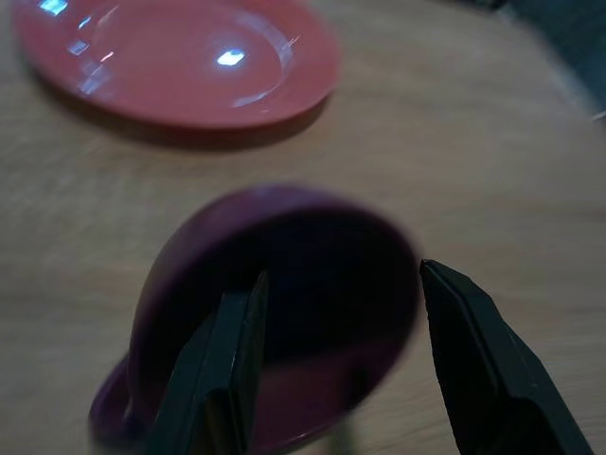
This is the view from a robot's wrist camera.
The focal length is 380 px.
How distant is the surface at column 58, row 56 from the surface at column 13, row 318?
About 15.6 centimetres.
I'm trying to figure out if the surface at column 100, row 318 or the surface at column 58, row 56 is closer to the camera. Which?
The surface at column 100, row 318.
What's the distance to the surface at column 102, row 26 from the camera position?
About 26.0 centimetres.
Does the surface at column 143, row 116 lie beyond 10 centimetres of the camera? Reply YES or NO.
YES.
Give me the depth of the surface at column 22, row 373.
About 13.9 centimetres.
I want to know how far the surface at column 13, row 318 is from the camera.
About 14.8 centimetres.
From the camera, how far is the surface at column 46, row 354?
About 14.4 centimetres.
